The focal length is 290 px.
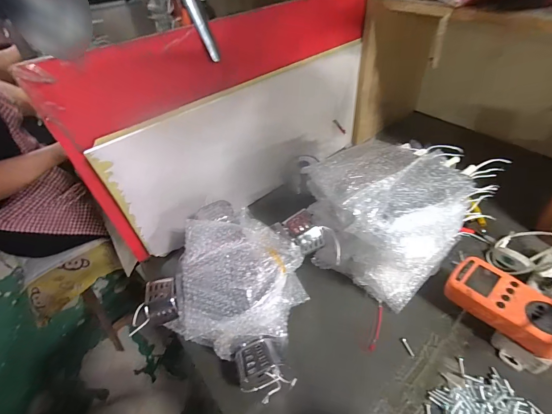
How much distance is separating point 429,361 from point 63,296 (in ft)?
2.972

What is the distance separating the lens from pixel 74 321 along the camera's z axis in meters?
1.312

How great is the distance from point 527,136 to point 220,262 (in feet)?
2.419

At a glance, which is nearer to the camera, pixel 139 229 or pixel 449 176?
pixel 449 176

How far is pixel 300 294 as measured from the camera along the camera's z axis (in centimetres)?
37.3

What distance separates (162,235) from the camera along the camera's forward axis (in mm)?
518

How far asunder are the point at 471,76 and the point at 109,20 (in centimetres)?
146.5

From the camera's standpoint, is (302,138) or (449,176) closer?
(449,176)

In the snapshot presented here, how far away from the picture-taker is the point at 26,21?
0.736 m

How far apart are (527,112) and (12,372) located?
1.928 metres

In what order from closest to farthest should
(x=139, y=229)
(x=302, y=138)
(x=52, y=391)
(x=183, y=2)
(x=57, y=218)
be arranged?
(x=183, y=2)
(x=139, y=229)
(x=302, y=138)
(x=57, y=218)
(x=52, y=391)

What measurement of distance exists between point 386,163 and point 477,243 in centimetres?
24.8

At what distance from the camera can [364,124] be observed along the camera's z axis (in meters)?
0.710

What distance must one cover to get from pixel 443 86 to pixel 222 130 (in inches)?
23.70

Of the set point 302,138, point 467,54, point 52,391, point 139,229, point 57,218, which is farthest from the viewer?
point 52,391

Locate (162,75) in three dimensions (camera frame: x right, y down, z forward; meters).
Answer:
(-0.164, -0.191, 0.431)

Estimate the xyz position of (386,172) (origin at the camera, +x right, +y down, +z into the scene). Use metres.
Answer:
(0.145, -0.045, 0.382)

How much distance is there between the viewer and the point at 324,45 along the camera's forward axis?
57.7 cm

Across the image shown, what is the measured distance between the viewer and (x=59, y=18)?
0.817 m

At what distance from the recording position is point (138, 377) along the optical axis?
113.0 centimetres

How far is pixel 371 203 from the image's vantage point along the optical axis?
32.1 cm

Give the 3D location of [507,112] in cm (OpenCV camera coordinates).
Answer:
(53.6, -21.9, 67.5)

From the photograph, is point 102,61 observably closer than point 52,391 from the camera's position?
Yes
